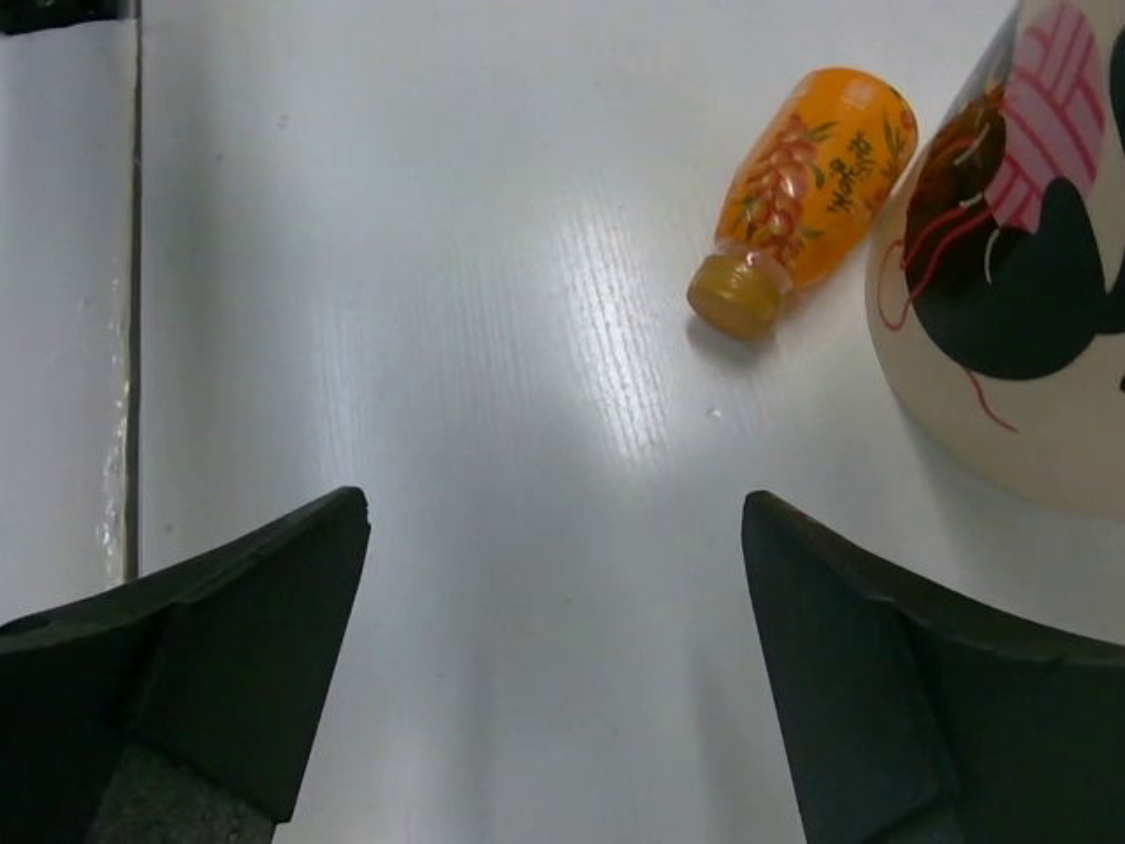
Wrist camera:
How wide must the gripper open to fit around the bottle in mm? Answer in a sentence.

To grasp the bottle, the gripper must open about 60 millimetres.

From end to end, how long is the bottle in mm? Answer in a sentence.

At its longest, the bottle measures roughly 122 millimetres.

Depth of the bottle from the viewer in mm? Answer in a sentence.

Relative to the camera, the bottle sits at a depth of 280 millimetres.

